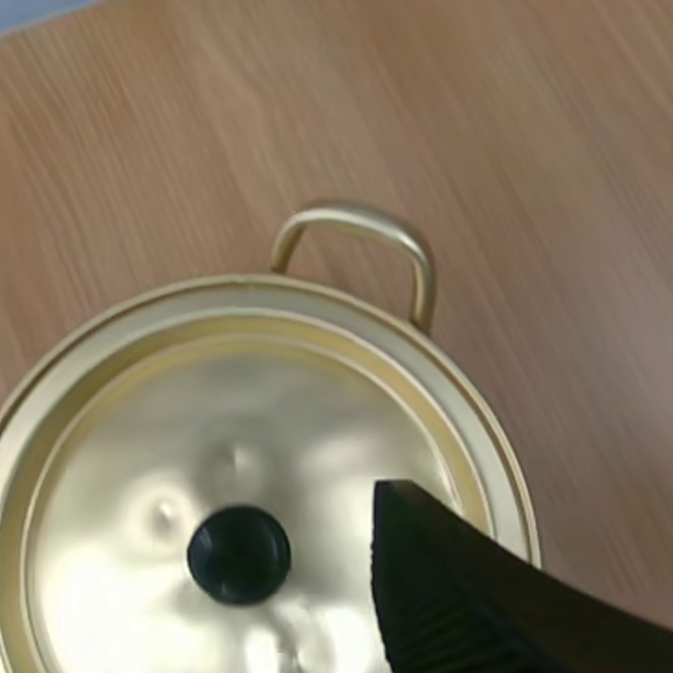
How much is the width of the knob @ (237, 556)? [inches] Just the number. 1.0
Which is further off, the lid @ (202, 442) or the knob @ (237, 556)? lid
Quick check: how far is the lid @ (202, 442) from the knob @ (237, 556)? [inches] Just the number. 1.8
